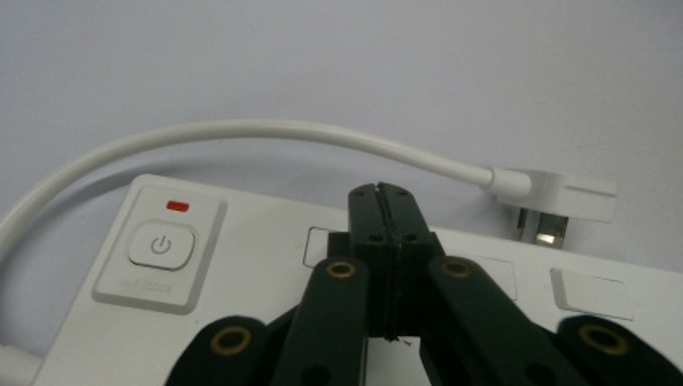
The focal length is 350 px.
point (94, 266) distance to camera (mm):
102
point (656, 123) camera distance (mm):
213
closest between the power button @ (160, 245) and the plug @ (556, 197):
power button
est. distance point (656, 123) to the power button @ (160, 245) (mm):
277
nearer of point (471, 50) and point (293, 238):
point (293, 238)
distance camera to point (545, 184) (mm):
135
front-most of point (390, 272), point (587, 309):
point (390, 272)
